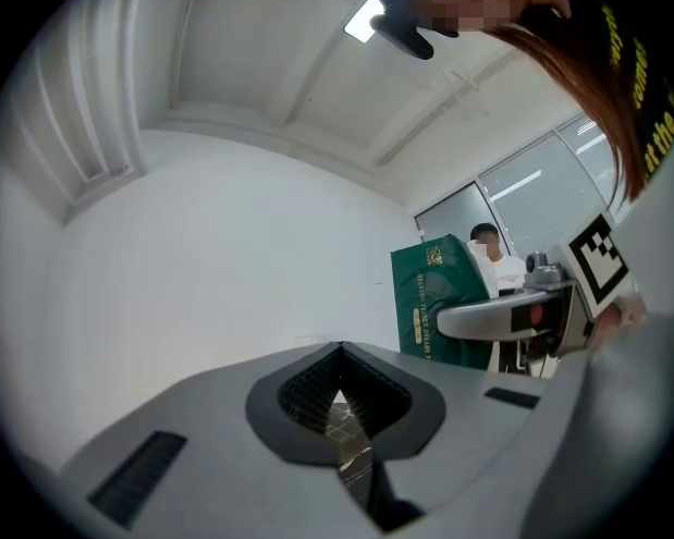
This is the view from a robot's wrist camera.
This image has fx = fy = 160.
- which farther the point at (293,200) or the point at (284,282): point at (293,200)
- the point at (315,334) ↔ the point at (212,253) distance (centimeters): 72.3
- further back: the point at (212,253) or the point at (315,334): point at (315,334)
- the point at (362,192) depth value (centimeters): 157.4
